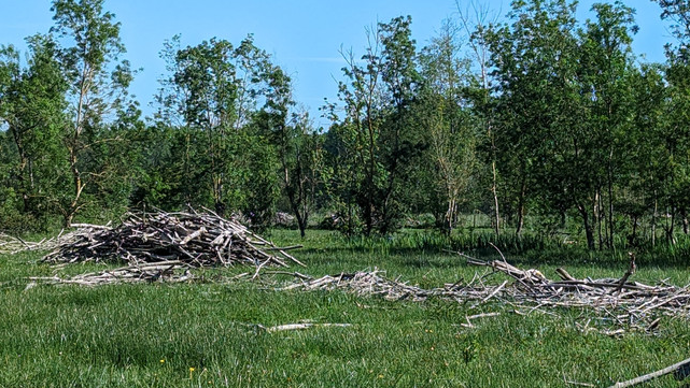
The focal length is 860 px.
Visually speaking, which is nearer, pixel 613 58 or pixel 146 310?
pixel 146 310

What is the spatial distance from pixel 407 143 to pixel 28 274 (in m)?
21.0

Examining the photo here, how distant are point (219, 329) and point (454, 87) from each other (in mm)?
29554

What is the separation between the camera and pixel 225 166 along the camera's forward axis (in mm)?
42997

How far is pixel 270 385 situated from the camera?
8.32 m

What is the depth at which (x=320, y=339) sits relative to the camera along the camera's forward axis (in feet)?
35.3

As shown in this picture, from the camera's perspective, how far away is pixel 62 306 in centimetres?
1417

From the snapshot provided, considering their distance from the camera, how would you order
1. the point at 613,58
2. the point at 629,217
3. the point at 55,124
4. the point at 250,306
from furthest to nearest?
the point at 55,124
the point at 629,217
the point at 613,58
the point at 250,306

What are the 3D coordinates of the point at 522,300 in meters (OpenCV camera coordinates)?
(2.84, 1.70, 13.58)

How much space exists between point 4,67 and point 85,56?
3.45 metres

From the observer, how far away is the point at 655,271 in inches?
763

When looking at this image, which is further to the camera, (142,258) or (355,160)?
(355,160)

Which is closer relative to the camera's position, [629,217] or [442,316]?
[442,316]

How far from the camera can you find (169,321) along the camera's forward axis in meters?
12.1

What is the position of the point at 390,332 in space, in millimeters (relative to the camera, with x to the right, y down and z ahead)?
(615, 1798, 11359)

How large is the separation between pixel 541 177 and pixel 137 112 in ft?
73.9

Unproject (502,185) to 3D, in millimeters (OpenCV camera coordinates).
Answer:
(6789, -358, 36510)

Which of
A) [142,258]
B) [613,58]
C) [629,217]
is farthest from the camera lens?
[629,217]

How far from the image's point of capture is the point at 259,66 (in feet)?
142

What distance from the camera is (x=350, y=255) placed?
2706cm

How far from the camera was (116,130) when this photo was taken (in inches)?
1715

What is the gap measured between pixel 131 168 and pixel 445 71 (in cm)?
1588

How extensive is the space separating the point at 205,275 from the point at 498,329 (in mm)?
9556
